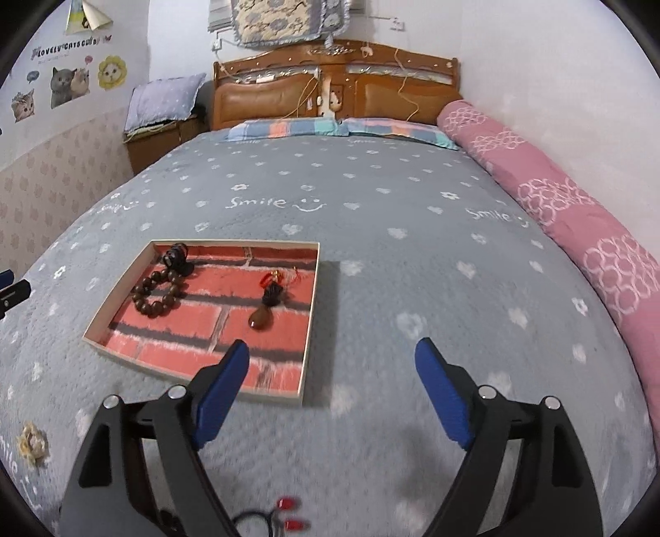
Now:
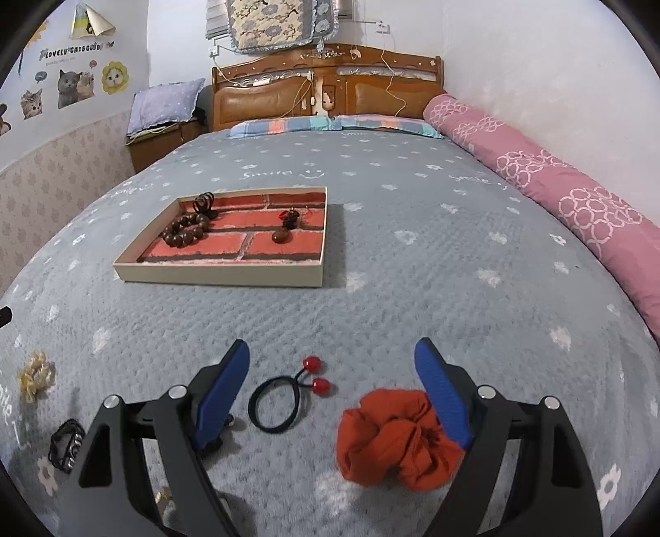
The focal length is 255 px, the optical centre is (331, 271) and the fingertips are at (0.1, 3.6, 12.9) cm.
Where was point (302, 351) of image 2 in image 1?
[276, 486]
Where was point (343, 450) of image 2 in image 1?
out of view
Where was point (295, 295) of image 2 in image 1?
[271, 415]
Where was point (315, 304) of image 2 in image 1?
[293, 430]
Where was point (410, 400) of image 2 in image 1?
out of view
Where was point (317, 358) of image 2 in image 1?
[292, 499]
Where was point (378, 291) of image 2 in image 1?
[366, 419]
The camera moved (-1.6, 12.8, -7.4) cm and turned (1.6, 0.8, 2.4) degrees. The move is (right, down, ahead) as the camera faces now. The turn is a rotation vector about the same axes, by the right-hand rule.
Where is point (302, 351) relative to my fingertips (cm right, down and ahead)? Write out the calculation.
Same point in image 1: (276, 486)
Lens distortion: too large to triangulate
Estimated depth ≈ 23.5 cm
Right of the camera ≈ -2.8 cm
Down from the camera ≈ 7.7 cm
Offset = (right, down, depth) - fingertips = (-2.8, 7.7, 23.5) - (0.1, 3.6, 12.9) = (-2.9, 4.1, 10.6) cm
Would the fingertips close on that exact spot? no
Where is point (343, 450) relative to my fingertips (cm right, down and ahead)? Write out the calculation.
Same point in image 1: out of view, so can't triangulate
Estimated depth ≈ 14.2 cm
Right of the camera ≈ 0.8 cm
Down from the camera ≈ 12.2 cm
Offset = (right, down, depth) - fingertips = (0.8, 12.2, 14.2) - (0.1, 3.6, 12.9) = (0.7, 8.6, 1.3) cm
Would the fingertips close on that exact spot? no
